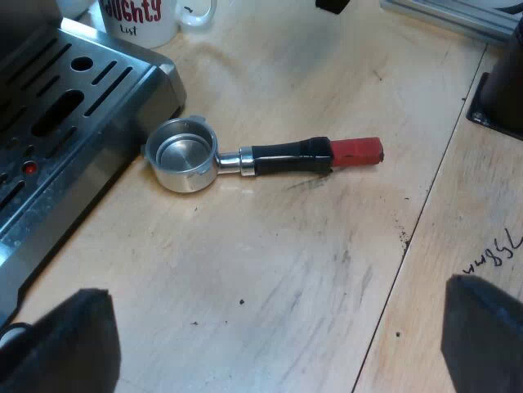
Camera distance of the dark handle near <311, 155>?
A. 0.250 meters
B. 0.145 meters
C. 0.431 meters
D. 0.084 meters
C
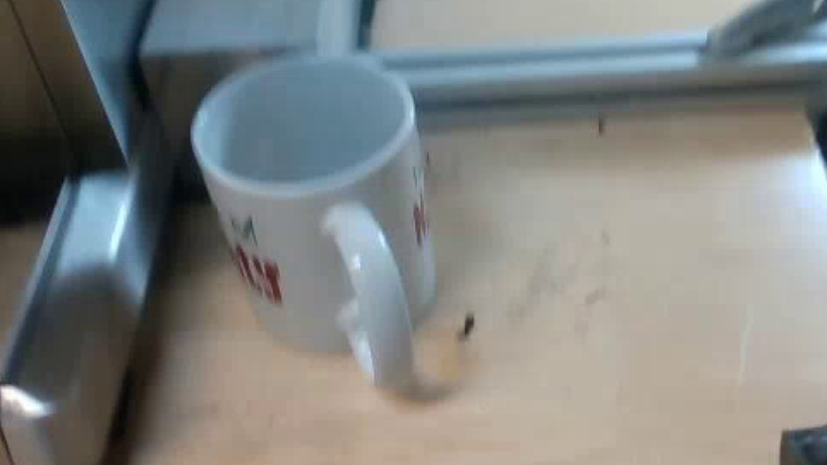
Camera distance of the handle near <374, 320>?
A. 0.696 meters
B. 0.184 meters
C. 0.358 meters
C
